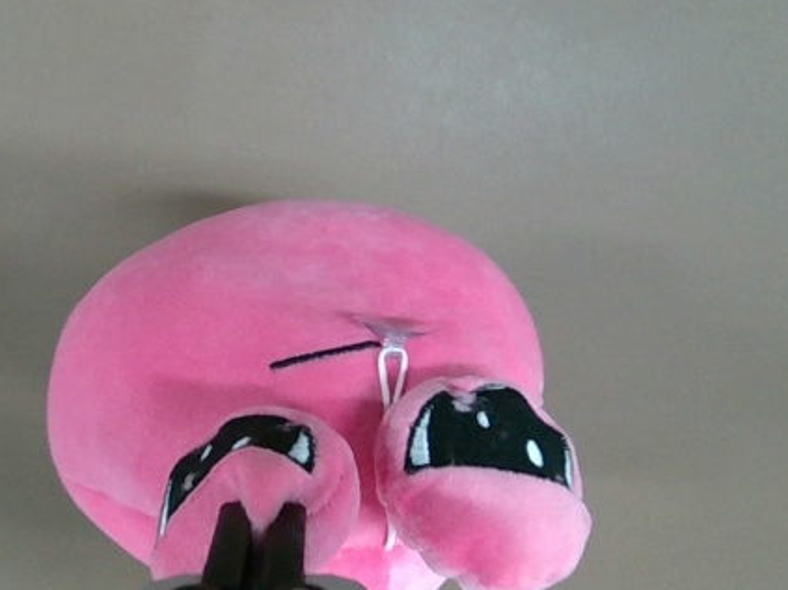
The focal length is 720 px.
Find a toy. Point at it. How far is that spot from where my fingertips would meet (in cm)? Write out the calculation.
Where the fingertips would meet: pixel (262, 542), depth ≈ 16.4 cm
Toy: pixel (325, 356), depth ≈ 23.5 cm
Forward = object depth - fingertip depth = 23.5 - 16.4 = 7.1 cm
Right of the fingertips ≈ 1.6 cm
Down from the fingertips ≈ -3.5 cm
Straight-line distance = √(forward² + right² + down²) = √(7.1² + 1.6² + (-3.5)²) = 8.1 cm
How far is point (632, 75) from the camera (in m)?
0.461
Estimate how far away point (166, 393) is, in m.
0.238
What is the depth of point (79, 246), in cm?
49.6
